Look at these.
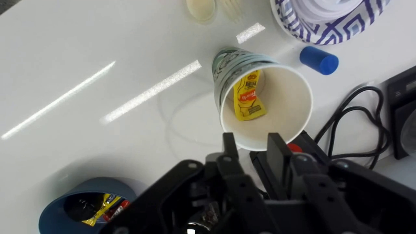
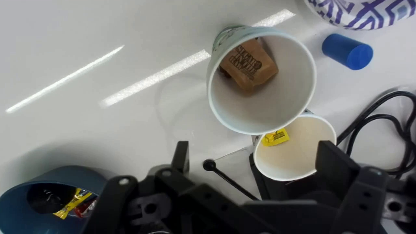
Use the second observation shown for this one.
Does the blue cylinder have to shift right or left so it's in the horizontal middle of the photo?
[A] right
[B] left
B

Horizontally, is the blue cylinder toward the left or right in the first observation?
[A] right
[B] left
B

